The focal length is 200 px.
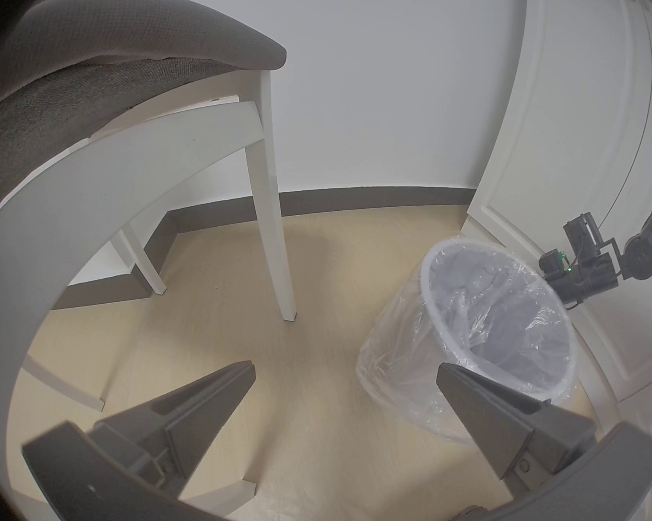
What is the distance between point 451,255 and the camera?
0.810ft

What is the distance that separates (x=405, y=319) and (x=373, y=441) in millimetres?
242

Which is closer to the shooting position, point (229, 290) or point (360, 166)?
point (229, 290)

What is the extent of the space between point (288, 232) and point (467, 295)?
0.543m

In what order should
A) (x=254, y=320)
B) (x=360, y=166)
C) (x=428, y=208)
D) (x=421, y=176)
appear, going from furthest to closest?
(x=428, y=208), (x=421, y=176), (x=360, y=166), (x=254, y=320)

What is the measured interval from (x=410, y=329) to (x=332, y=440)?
0.245m

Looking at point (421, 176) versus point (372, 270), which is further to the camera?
point (421, 176)

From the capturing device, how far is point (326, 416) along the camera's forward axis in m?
0.287

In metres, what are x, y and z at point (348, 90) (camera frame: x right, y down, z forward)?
(0.055, -0.498, 0.486)

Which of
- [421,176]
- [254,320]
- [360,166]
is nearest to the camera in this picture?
[254,320]

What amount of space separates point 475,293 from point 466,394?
28.7cm

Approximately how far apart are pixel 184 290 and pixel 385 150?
29.74 inches

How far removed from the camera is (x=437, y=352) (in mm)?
153

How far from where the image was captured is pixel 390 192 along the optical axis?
760 millimetres

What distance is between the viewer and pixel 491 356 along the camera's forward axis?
0.235 metres

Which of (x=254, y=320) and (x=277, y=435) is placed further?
(x=254, y=320)

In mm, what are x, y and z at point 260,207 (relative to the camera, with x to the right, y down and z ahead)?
(-83, -67, 250)

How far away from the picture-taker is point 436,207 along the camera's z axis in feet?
2.764

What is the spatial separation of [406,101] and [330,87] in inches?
10.02

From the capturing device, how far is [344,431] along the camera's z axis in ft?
0.876

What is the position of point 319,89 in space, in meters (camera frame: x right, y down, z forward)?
(-0.027, -0.483, 0.473)

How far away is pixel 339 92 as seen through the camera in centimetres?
48.6

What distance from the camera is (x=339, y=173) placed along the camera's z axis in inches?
26.40
